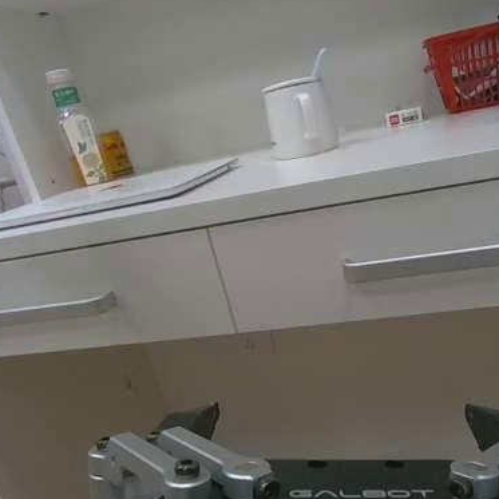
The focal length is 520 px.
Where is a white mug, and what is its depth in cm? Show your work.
Pixel: (301, 123)
Edges: (270, 123), (329, 112)
Size in pixels = √((329 − 270)² + (123 − 112)²) = 60 px
True size ≈ 7.8 cm
Depth = focal length × true size / size in pixels = 520 × 7.8 / 60 = 67.6 cm
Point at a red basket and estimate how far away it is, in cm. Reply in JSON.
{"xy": [467, 59], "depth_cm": 75.8}
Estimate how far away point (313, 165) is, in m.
0.580
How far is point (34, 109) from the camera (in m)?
0.938
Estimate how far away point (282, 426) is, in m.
1.220
